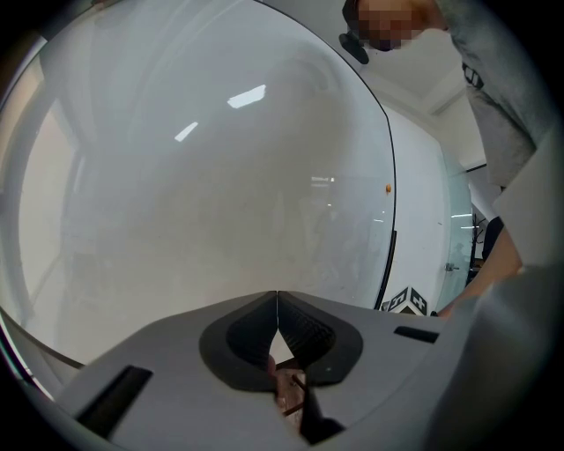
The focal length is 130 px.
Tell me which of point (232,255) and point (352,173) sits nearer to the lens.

point (232,255)

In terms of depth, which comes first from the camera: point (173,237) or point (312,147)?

point (173,237)

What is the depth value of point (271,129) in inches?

6.2

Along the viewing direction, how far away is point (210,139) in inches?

4.9

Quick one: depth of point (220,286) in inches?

5.7

